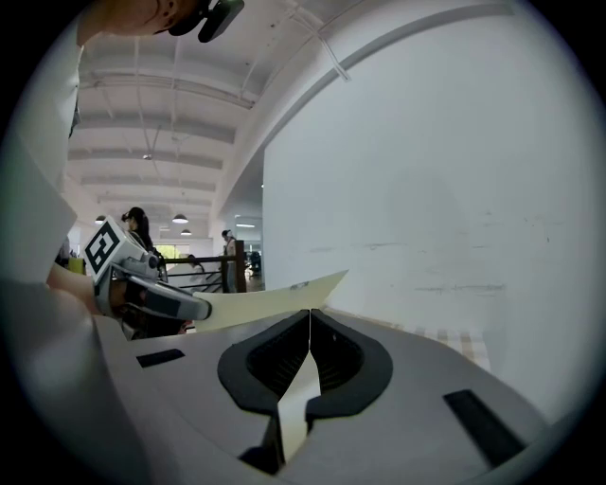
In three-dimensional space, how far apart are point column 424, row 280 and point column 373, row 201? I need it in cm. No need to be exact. 32 centimetres
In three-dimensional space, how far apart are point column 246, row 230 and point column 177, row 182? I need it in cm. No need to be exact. 301 centimetres
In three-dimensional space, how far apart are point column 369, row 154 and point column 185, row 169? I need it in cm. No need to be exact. 491 centimetres
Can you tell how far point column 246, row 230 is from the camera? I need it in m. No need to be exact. 4.29 metres
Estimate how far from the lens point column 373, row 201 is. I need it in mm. 490 millimetres
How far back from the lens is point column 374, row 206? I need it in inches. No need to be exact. 19 inches
